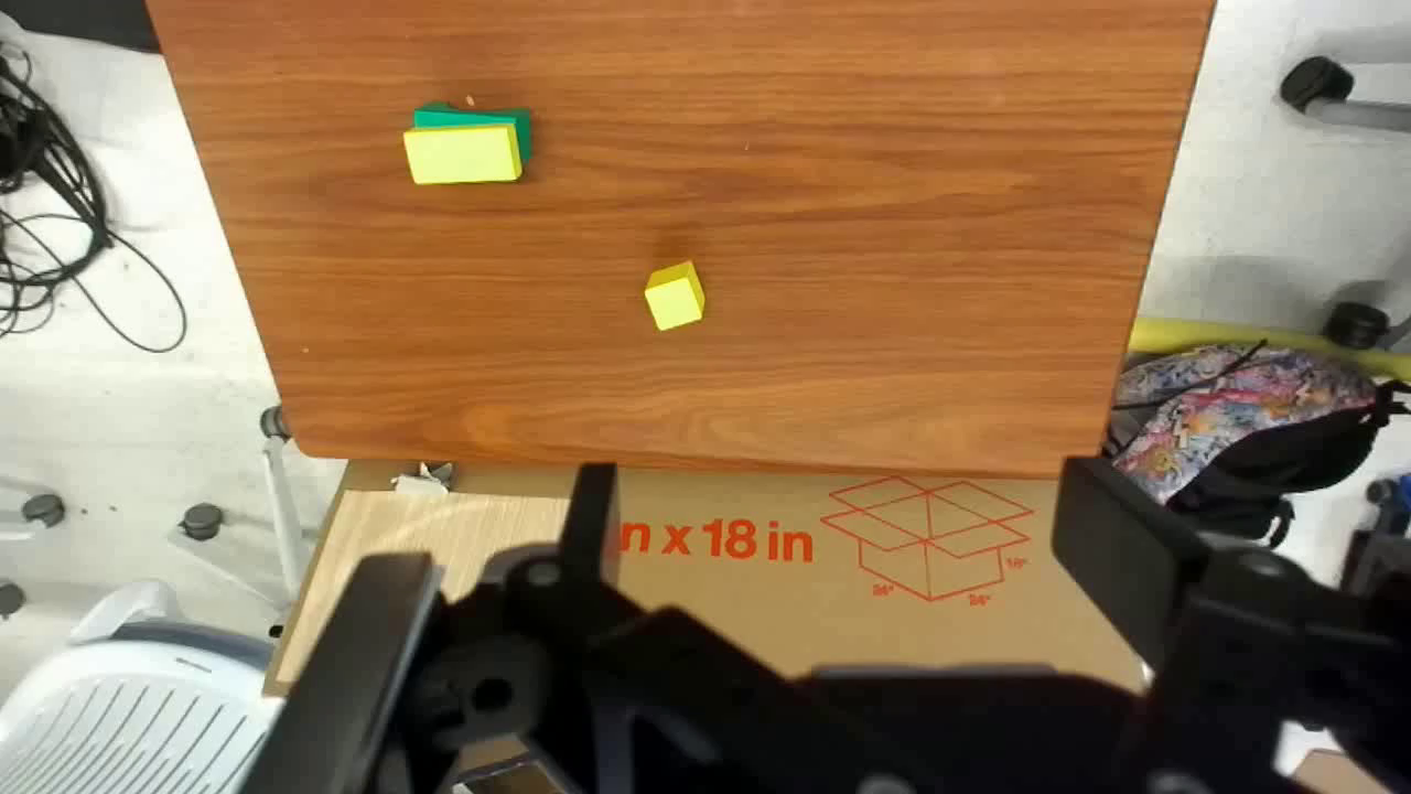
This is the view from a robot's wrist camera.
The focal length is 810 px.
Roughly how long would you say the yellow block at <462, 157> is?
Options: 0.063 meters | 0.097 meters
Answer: 0.063 meters
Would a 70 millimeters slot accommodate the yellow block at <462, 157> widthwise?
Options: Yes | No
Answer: Yes
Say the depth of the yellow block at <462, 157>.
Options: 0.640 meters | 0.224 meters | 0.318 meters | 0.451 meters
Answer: 0.451 meters
